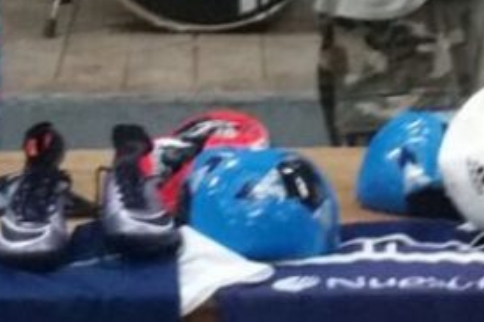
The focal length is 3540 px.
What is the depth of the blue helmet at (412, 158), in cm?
491.4
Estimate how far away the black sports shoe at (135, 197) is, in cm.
469.8
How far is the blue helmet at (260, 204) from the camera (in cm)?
470.0
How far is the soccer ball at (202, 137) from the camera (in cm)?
505.2
